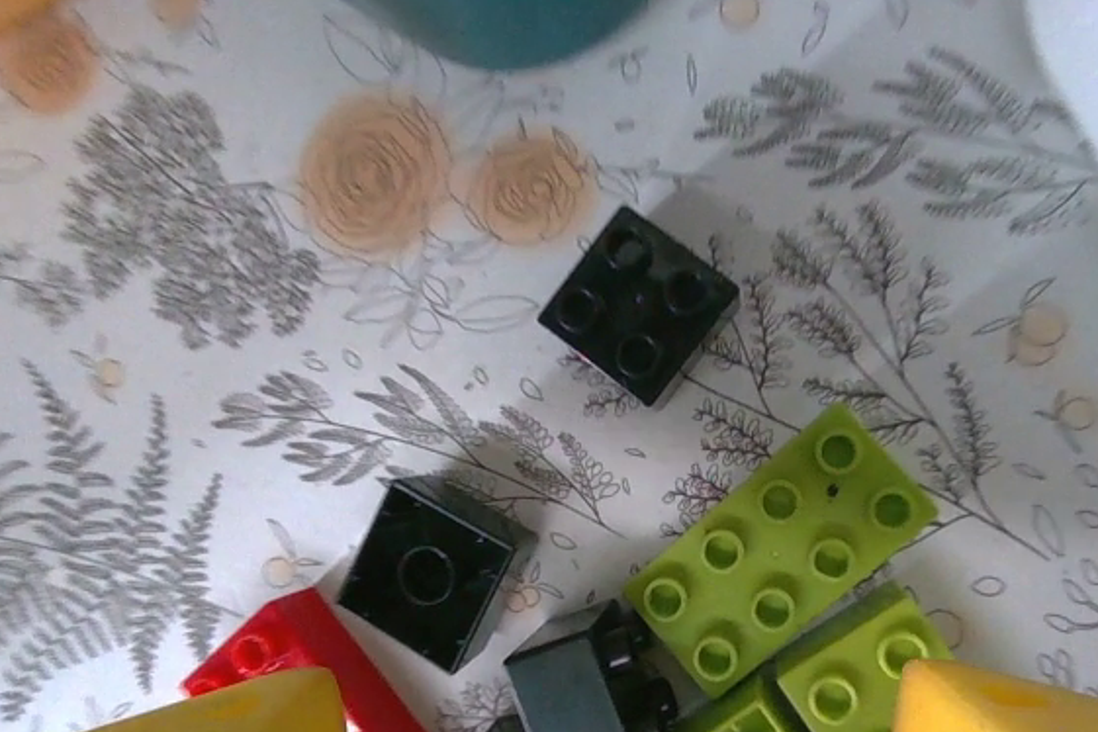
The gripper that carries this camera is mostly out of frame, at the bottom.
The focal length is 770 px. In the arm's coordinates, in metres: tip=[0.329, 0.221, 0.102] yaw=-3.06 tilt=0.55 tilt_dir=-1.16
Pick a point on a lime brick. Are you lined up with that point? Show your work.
Lime brick: at (828, 509)
Spot straight below the gripper: (682, 603)
Offset right in the image ≈ 0.032 m
Offset up in the image ≈ 0.019 m
Image right, in the arm's axes = (cos(yaw), sin(yaw)) = (cos(-3.06), sin(-3.06)) = (-0.997, -0.082)
Image up, in the arm's axes = (-sin(yaw), cos(yaw)) = (0.082, -0.997)
Move = offset right × image right + offset up × image up = 0.032 × (-0.997, -0.082) + 0.019 × (0.082, -0.997) = (-0.030, -0.022) m
Target = tip + move = (0.329, 0.221) + (-0.030, -0.022) = (0.299, 0.199) m
Length of the move = √((-0.030)² + (-0.022)²) = 0.037 m
Lined up (within 0.02 m)? 0.037 ≥ 0.02, so no
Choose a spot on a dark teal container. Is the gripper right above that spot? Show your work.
Dark teal container: at (498, 6)
Spot straight below the gripper: (682, 603)
Offset right in the image ≈ -0.028 m
Offset up in the image ≈ 0.115 m
Image right, in the arm's axes = (cos(yaw), sin(yaw)) = (cos(-3.06), sin(-3.06)) = (-0.997, -0.082)
Image up, in the arm's axes = (-sin(yaw), cos(yaw)) = (0.082, -0.997)
Move = offset right × image right + offset up × image up = -0.028 × (-0.997, -0.082) + 0.115 × (0.082, -0.997) = (0.037, -0.112) m
Target = tip + move = (0.329, 0.221) + (0.037, -0.112) = (0.366, 0.109) m
Length of the move = √(0.037² + (-0.112)²) = 0.118 m
Lined up (within 0.02 m)? 0.118 ≥ 0.02, so no
